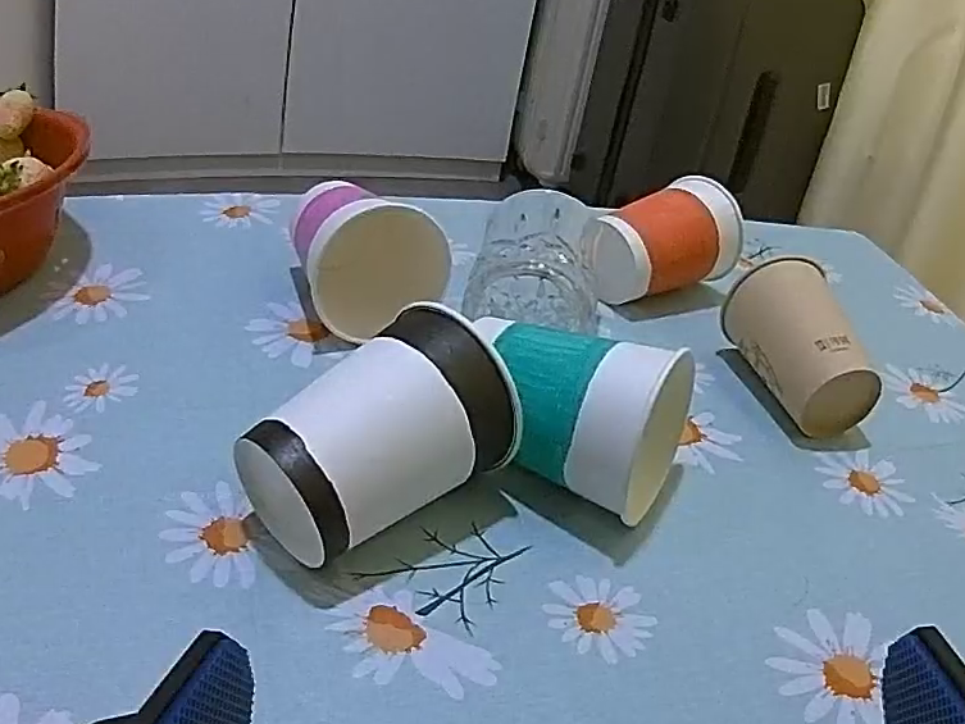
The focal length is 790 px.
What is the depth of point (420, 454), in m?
0.275
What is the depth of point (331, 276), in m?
0.368
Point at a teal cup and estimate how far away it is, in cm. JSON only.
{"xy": [596, 413], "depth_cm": 29.8}
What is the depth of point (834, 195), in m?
1.337
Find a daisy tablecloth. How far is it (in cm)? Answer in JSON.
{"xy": [55, 587], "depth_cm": 23.8}
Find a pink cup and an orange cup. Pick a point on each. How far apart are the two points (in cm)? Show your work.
Pink cup: pixel (364, 254), depth: about 37.3 cm
Orange cup: pixel (673, 240), depth: about 47.0 cm
Difference in the image plane: about 16.5 cm
Depth difference = 47.0 - 37.3 = 9.7 cm
Total distance = sqrt(difference in the image plane^2 + depth difference^2) = sqrt(16.5^2 + 9.7^2) = 19.1 cm
